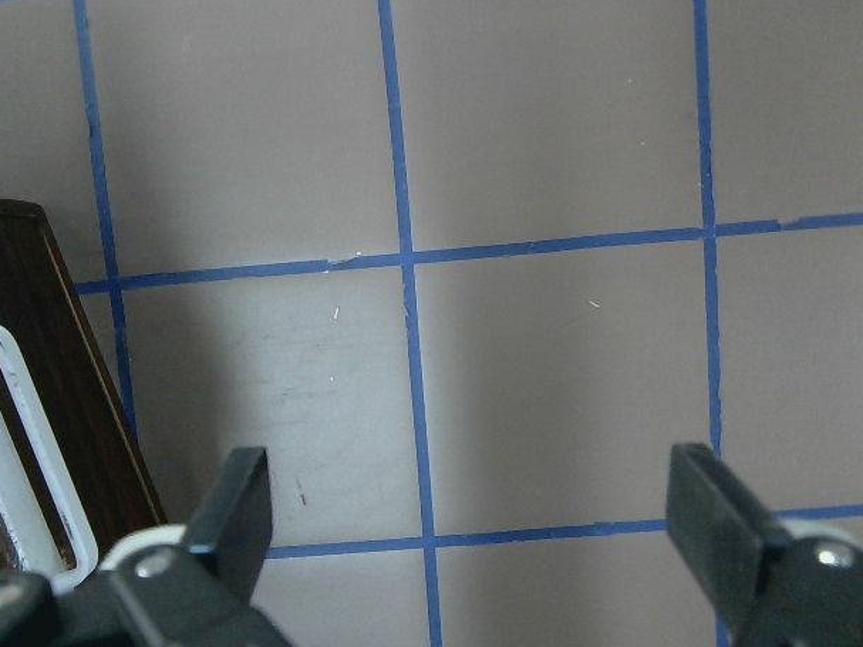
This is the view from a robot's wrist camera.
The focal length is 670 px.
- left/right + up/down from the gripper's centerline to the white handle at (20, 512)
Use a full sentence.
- In the wrist camera view, aligning the jaws with the white handle takes a move of 24.2 centimetres to the left and 12.3 centimetres down.
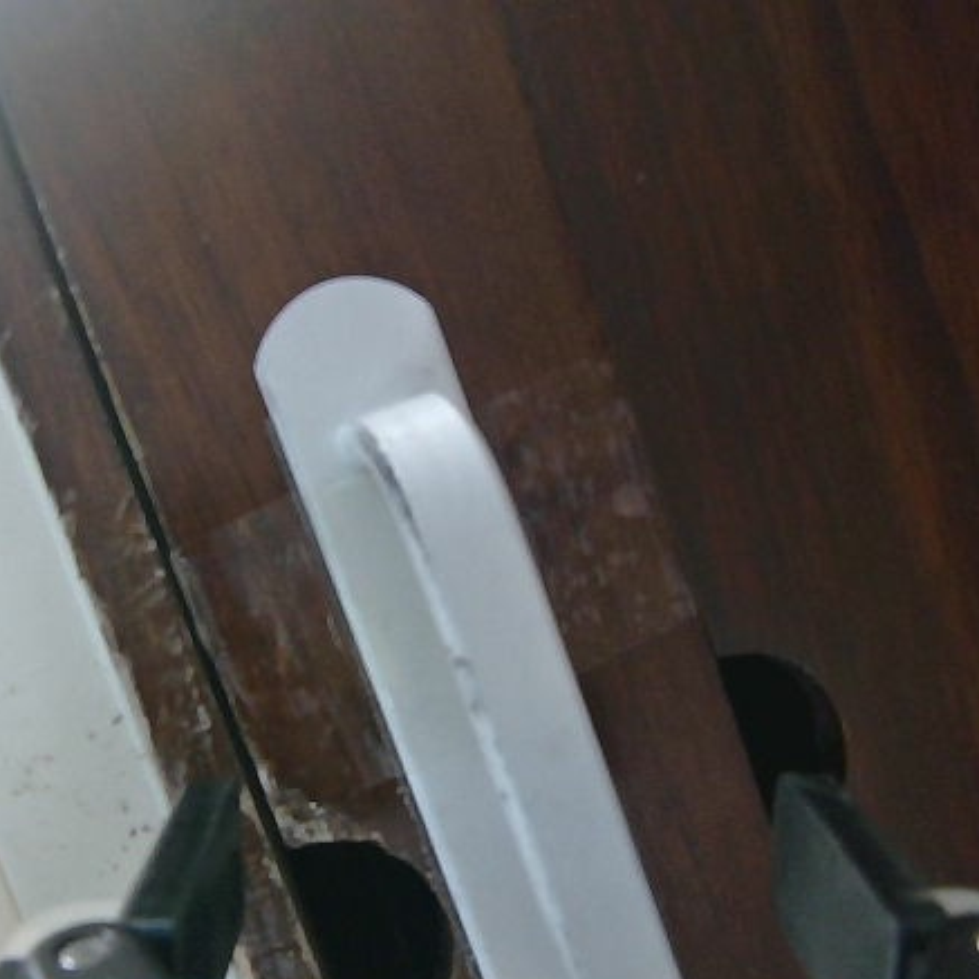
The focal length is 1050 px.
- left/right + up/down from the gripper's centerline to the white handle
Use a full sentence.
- In the wrist camera view, aligning the jaws with the white handle takes a move of 1.4 centimetres to the left and 4.6 centimetres up.
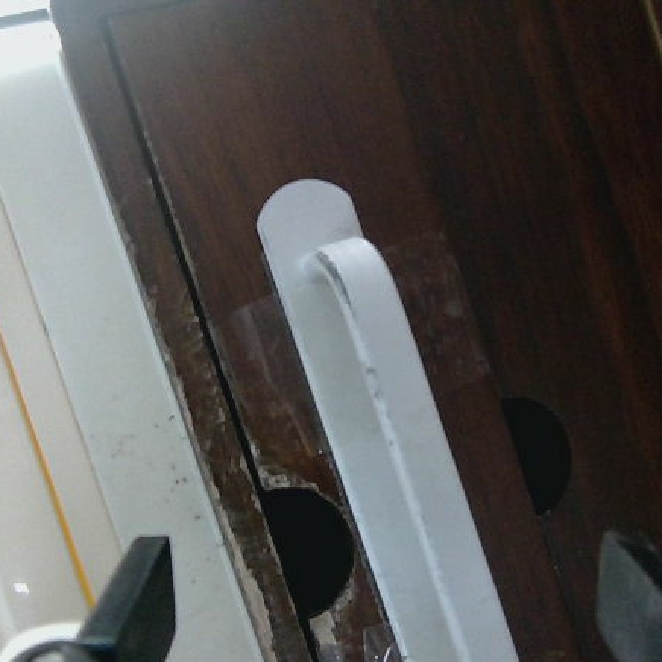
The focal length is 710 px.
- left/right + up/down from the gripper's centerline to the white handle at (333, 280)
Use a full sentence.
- In the wrist camera view, aligning the jaws with the white handle takes a move of 1.2 centimetres to the left and 5.4 centimetres up.
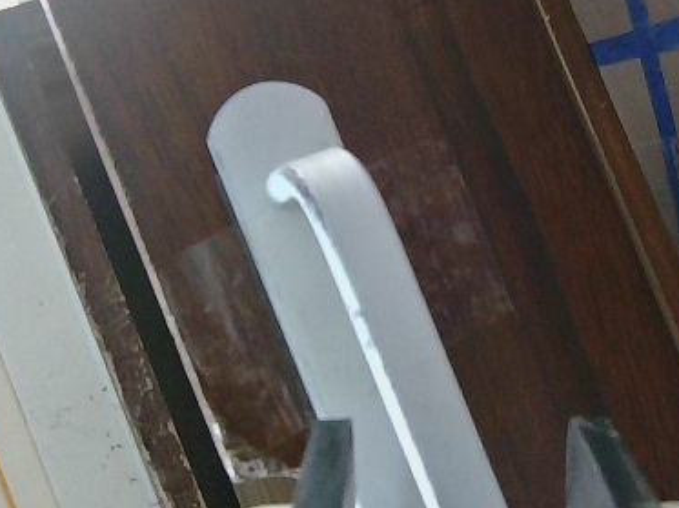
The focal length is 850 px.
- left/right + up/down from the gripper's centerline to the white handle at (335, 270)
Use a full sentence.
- In the wrist camera view, aligning the jaws with the white handle takes a move of 2.3 centimetres to the left and 3.4 centimetres up.
